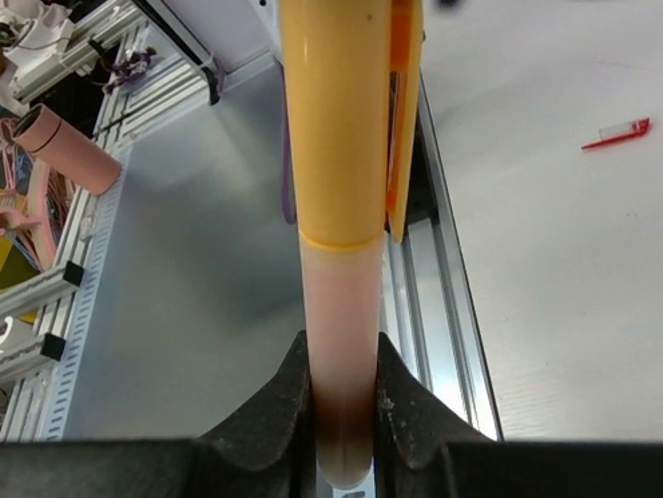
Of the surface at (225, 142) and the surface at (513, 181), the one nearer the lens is the surface at (513, 181).
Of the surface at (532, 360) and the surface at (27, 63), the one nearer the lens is the surface at (532, 360).
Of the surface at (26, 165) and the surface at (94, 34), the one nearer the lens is the surface at (94, 34).
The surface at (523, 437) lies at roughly 33 centimetres from the camera.
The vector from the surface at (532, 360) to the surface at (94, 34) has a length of 117 centimetres.
